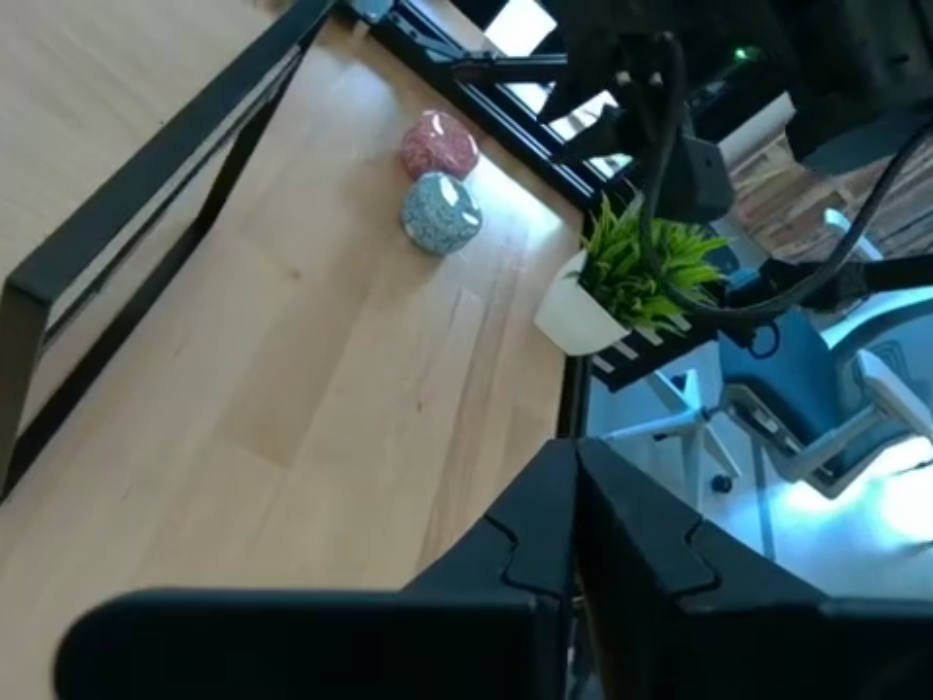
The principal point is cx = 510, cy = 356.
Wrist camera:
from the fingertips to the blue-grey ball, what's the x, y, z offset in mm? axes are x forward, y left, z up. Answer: (379, 64, 124)
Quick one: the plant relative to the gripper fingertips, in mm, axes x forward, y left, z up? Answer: (388, -72, 80)
